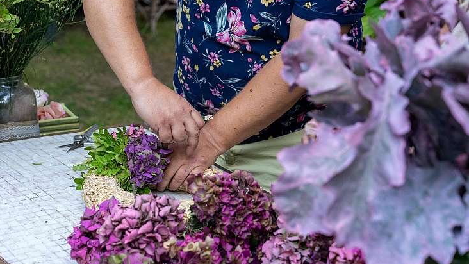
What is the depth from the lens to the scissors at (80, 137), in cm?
168.6
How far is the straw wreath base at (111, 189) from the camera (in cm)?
125.3
